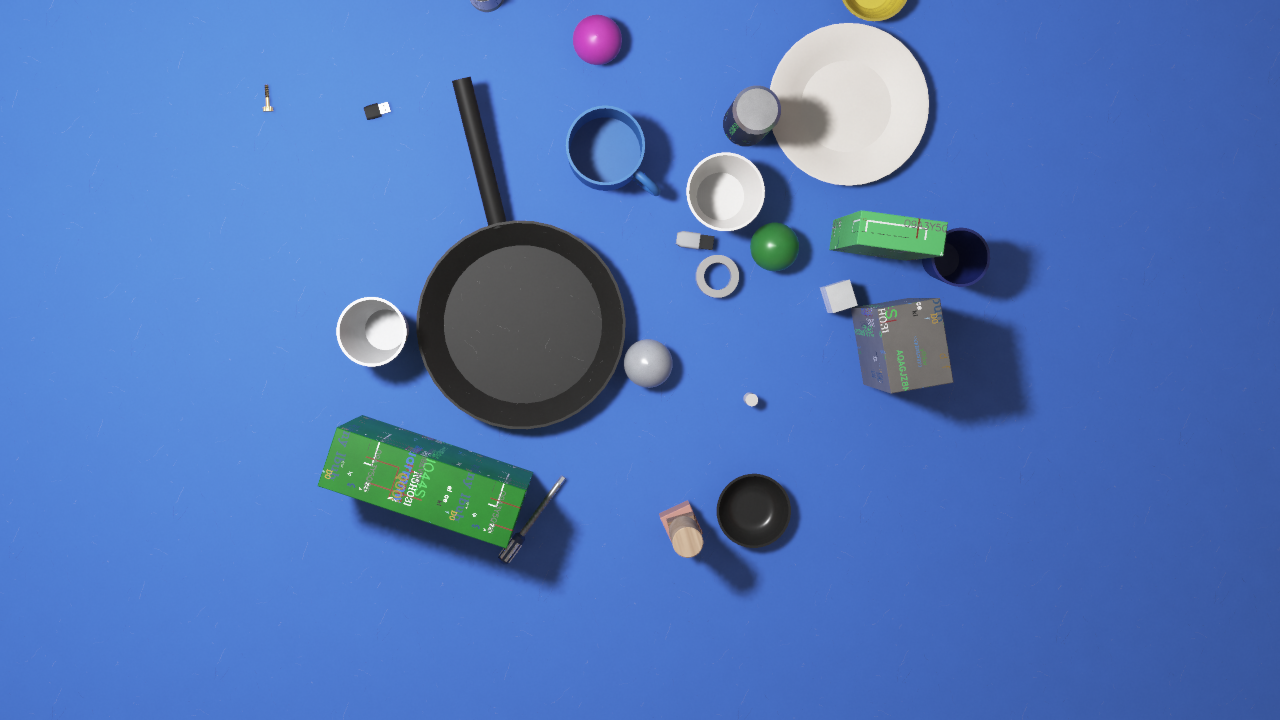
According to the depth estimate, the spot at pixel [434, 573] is 1.71 m from the camera.
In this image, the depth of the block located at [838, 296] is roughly 1.67 m.
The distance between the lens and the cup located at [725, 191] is 1.70 m.
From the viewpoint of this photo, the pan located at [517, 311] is 1.69 m away.
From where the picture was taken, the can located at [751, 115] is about 1.56 m away.
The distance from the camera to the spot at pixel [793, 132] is 1.69 m.
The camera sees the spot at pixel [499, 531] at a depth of 1.54 m.
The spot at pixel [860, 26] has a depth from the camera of 1.67 m.
